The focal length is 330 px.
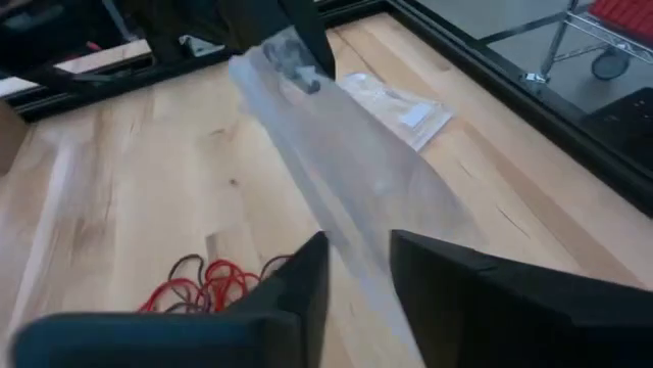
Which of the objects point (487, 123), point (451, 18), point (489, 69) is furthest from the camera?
point (451, 18)

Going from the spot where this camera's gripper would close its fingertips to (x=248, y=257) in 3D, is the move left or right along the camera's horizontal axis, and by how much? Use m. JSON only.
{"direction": "left", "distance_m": 0.082}

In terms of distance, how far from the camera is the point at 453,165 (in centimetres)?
33.3

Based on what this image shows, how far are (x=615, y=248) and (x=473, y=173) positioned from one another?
0.404ft

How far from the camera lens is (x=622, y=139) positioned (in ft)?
1.68

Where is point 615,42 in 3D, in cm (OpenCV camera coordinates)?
(91.2, -45.5, 103.8)

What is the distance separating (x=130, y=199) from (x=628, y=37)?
138.6 cm

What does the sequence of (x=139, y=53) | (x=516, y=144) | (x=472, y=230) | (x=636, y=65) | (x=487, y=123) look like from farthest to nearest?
(x=636, y=65) → (x=139, y=53) → (x=487, y=123) → (x=516, y=144) → (x=472, y=230)

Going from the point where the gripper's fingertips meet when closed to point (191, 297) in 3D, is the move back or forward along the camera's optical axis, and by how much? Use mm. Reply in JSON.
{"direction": "forward", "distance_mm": 169}

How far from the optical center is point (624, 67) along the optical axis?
4.610ft

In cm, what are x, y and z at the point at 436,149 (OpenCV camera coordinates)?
(11.5, -3.8, 35.0)

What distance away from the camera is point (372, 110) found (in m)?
0.40

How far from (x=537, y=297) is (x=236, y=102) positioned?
1.493ft

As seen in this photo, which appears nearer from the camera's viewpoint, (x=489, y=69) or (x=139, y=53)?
(x=489, y=69)

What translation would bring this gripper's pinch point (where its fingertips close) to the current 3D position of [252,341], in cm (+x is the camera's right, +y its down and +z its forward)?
(-2.0, 0.1, -6.9)

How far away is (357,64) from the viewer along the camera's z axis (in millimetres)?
476

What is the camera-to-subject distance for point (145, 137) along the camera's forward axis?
1.420ft

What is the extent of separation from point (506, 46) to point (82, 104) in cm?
189.6

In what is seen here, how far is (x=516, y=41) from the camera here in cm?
174.6

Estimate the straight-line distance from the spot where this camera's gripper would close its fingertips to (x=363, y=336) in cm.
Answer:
16.2

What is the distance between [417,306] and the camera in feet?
0.25

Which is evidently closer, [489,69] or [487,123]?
[487,123]

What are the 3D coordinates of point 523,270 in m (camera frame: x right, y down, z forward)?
(0.036, 0.016, 0.060)

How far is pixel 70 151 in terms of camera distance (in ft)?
1.43

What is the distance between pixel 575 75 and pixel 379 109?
1.59 meters

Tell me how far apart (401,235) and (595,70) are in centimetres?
187.2

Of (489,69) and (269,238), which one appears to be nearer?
(269,238)
